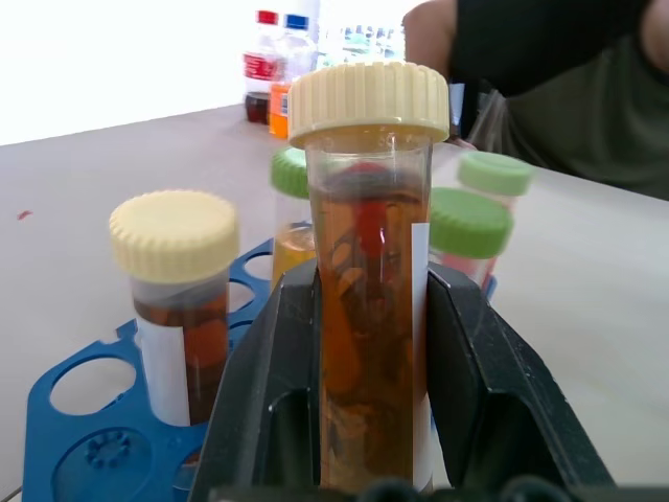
- If this photo were flipped upside down, would the cream cap at (x=172, y=237) appear above the white label at (x=163, y=356)?
= no
- Is the horizontal gap from the cream cap at (x=172, y=237) to the left edge bigger than half the image width?
= no
